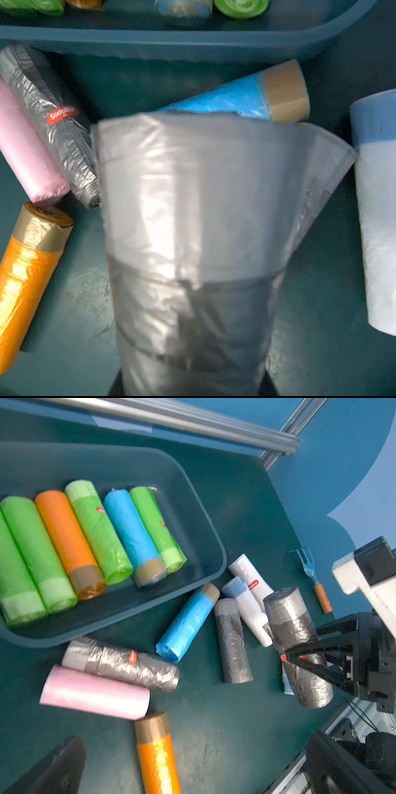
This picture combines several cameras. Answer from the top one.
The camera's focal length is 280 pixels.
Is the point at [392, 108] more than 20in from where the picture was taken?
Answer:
no
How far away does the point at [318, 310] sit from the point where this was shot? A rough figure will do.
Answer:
23cm
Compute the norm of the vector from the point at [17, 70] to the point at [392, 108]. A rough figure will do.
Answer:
29cm
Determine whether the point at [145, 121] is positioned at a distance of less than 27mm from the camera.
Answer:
no
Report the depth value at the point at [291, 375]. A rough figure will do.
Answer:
24cm
